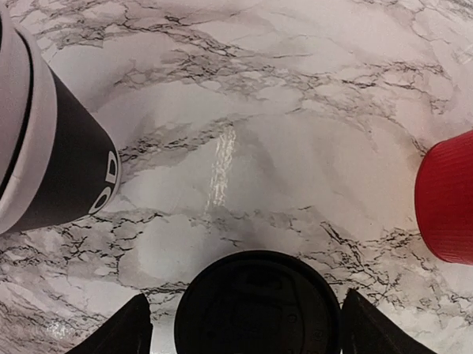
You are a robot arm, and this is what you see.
Quick check: fingertips to the black-lidded black paper cup at (x=64, y=171), along the approach axis, how far, in inches?
=> 0.8 in
Which way and how far, horizontally and vertically, to line the fingers up with the black-lidded black paper cup at (x=64, y=171), in inches?
=> 2.8 in left, then 1.9 in up
Give me the side offset to the red cup at (x=459, y=177), measured from the fingertips. Answer in inches.
=> 5.4 in right
